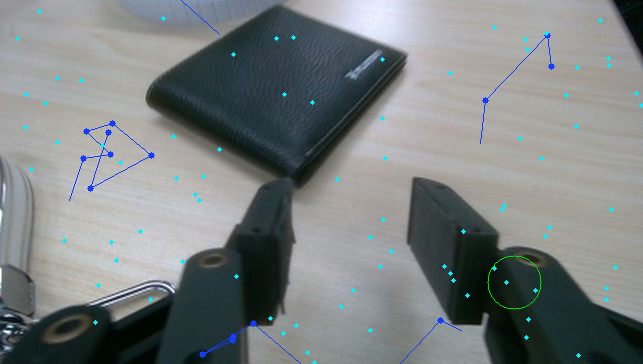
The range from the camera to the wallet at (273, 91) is seventeen centimetres.
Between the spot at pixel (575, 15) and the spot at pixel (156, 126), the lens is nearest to the spot at pixel (156, 126).
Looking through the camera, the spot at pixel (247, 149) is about fifteen centimetres away.
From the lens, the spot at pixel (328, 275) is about twelve centimetres away.
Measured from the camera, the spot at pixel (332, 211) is fourteen centimetres away.
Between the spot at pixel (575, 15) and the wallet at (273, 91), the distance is twenty-two centimetres.
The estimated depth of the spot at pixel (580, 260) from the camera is twelve centimetres.
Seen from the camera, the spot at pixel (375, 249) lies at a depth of thirteen centimetres.
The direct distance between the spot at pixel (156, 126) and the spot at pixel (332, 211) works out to eleven centimetres.
